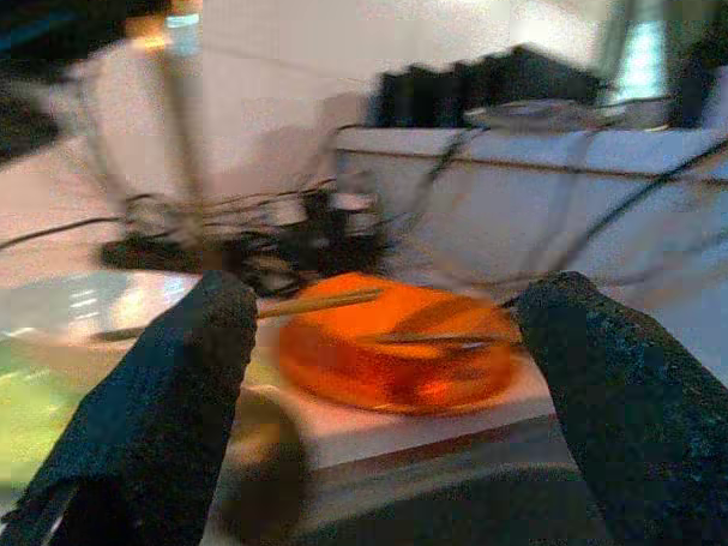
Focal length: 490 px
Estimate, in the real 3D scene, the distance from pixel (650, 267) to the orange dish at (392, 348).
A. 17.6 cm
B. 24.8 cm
B. 24.8 cm
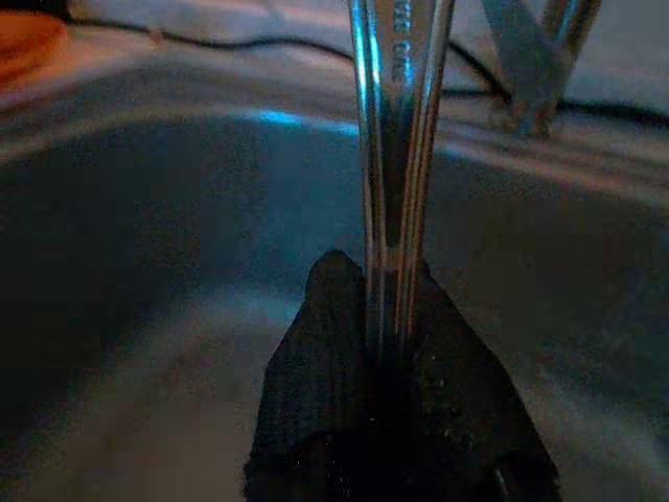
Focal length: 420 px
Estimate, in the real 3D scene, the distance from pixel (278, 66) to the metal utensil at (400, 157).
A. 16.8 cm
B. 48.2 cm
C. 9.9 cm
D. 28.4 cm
D. 28.4 cm
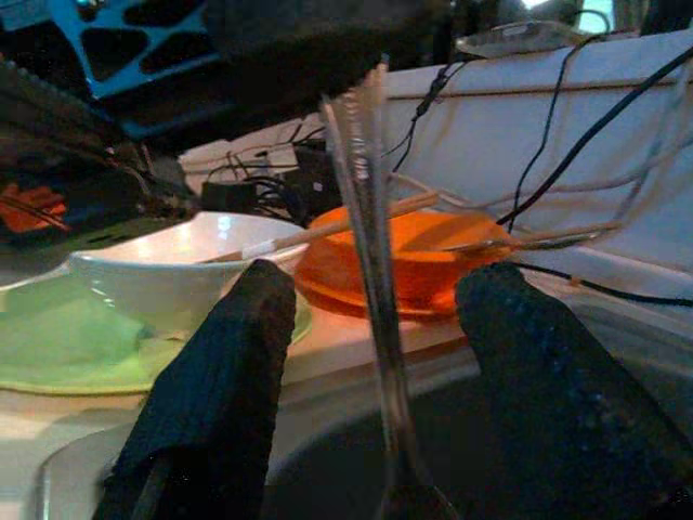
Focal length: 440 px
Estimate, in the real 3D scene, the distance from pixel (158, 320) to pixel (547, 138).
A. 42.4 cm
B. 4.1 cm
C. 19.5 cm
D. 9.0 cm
A. 42.4 cm
